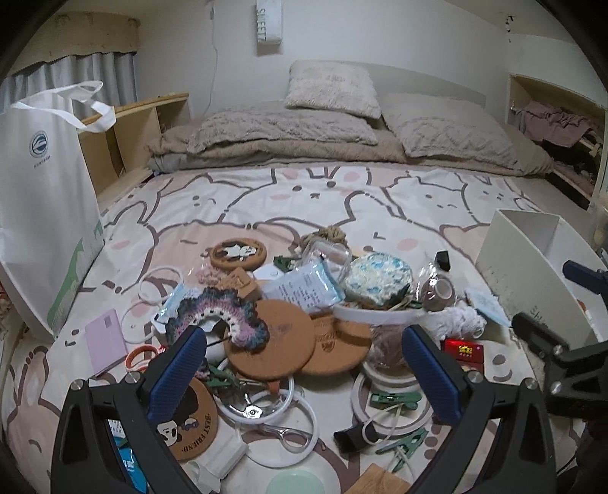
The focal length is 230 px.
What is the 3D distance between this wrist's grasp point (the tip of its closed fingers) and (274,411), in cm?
11.7

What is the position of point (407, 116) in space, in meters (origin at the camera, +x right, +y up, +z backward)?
(0.427, 0.583, -0.740)

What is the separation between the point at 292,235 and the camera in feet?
1.392

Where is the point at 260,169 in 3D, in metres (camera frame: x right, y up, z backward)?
(-0.122, 0.268, -0.642)

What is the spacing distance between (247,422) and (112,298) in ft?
0.965

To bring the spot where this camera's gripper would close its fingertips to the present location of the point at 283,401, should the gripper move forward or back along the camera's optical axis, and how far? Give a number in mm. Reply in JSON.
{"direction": "forward", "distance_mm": 64}

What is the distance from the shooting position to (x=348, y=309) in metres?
0.216

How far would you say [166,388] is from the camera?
2.67 inches

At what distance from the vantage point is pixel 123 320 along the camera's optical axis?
0.848 ft

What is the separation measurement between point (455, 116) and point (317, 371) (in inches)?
43.22

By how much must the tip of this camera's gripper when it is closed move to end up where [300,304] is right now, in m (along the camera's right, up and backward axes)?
(-0.001, -0.017, -0.143)

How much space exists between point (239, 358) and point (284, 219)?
1.029ft

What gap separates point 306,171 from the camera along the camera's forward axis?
2.032 feet

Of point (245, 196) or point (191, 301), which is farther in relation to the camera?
point (245, 196)

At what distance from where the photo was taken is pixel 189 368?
0.088 meters

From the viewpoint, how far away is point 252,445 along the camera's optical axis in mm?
164

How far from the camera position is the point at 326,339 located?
237mm

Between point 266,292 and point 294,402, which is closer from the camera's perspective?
point 294,402

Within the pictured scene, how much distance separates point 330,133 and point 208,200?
465mm

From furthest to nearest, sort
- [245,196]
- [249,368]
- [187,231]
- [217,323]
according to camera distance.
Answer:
1. [245,196]
2. [187,231]
3. [217,323]
4. [249,368]

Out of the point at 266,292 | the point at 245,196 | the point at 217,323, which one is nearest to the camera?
the point at 217,323

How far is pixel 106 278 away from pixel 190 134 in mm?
619

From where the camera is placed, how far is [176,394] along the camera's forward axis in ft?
0.244

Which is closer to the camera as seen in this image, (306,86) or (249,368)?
(249,368)

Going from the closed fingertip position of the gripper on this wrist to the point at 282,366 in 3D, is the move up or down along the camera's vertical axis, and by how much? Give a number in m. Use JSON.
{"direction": "down", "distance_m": 0.064}

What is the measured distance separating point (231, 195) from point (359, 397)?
517 mm

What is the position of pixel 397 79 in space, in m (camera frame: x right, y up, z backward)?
(0.482, 0.914, -0.838)
